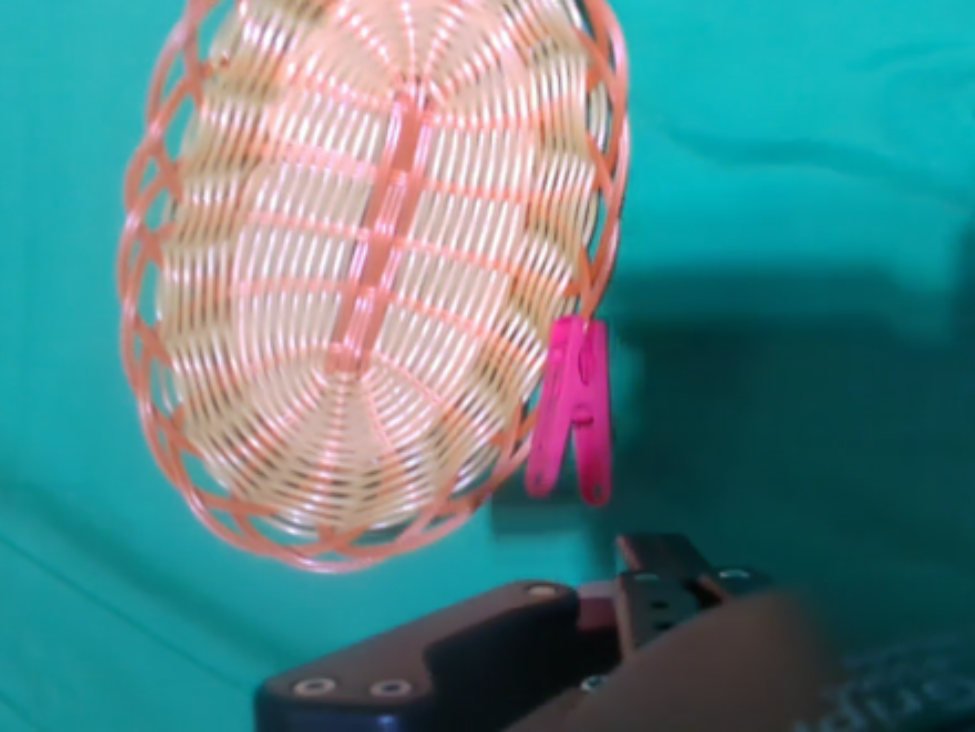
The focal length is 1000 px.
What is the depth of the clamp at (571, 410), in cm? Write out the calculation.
True span ≈ 2.2 cm
Edge pixels: (537, 410), (608, 410)
Span in the image = 608 - 537 = 71 px
Depth = focal length * true span / span in the image = 1000 * 2.2 / 71 = 31.0 cm
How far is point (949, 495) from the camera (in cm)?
34.7
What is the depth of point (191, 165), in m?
0.318
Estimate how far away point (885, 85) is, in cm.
32.0
